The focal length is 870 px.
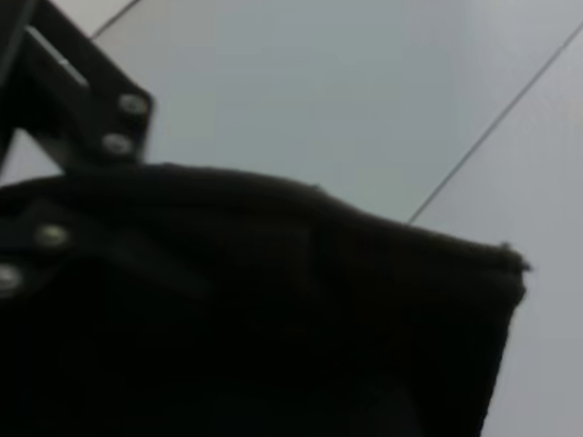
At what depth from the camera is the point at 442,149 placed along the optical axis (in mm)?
615

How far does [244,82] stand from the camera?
711 mm

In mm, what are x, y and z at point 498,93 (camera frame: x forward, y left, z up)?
(631, -151, 91)

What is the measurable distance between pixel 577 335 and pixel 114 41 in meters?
0.488

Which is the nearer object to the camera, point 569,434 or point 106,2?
point 569,434

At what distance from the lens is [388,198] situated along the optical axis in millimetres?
601

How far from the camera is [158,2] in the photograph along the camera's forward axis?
0.804 m

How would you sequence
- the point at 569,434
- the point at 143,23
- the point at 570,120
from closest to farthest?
the point at 569,434 → the point at 570,120 → the point at 143,23

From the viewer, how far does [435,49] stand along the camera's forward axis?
2.208 ft

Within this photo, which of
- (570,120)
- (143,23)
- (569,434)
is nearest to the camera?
(569,434)

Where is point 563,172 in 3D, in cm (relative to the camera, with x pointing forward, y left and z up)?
(57.6, -18.0, 3.1)

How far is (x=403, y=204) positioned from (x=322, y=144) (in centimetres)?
8.8

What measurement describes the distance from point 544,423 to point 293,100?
322mm

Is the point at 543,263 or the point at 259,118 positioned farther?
the point at 259,118

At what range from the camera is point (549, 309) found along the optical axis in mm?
519

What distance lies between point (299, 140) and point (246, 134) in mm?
47

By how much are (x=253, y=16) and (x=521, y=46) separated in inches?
9.22

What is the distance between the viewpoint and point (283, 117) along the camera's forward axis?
677 millimetres

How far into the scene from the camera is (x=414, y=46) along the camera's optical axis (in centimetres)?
68.0

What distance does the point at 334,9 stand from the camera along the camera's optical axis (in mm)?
729

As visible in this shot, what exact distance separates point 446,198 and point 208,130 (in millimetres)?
207

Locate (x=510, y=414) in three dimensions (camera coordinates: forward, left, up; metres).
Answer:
(0.484, -0.121, -0.109)
